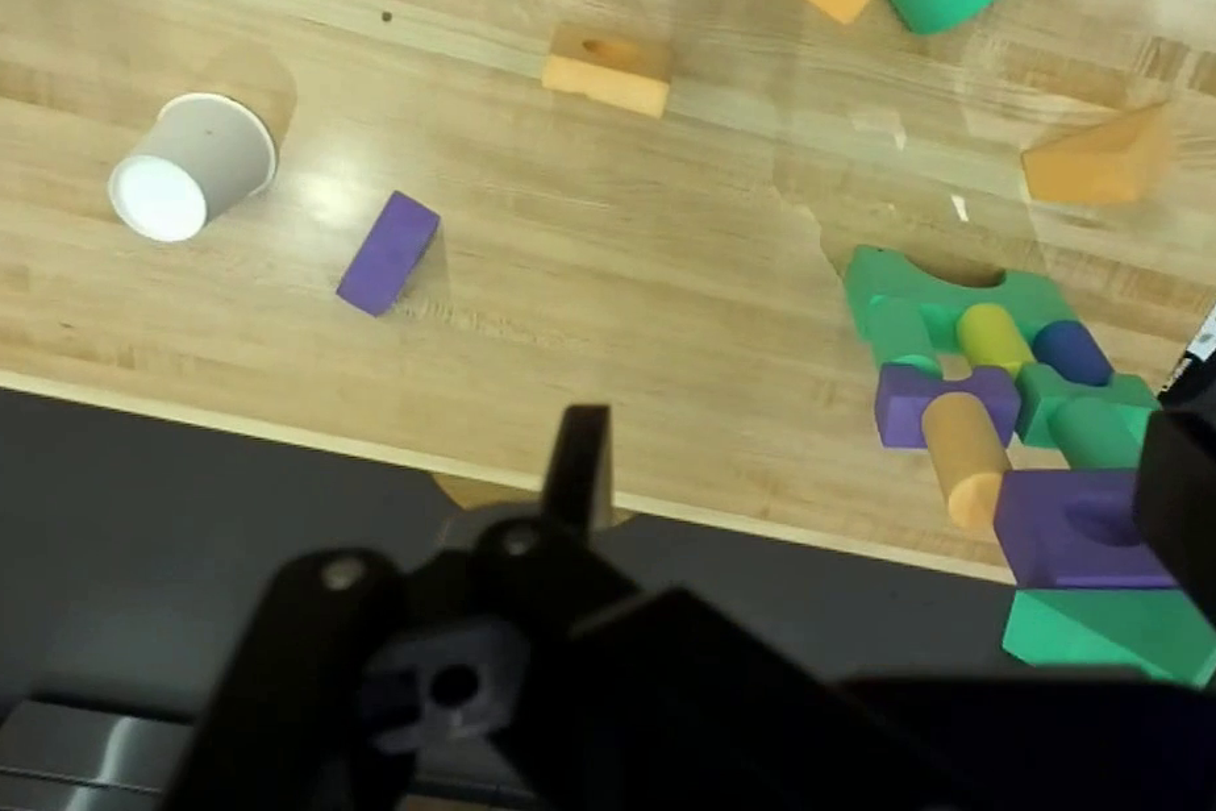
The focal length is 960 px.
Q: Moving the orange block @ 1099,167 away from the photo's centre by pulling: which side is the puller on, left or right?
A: Right.
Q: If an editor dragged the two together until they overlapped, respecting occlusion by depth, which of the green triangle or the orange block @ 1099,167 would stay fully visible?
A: The green triangle.
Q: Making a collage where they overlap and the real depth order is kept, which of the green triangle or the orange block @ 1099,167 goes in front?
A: The green triangle.
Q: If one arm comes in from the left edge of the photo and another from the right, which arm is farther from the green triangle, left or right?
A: Left.
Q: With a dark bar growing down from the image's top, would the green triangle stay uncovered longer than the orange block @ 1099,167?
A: Yes.
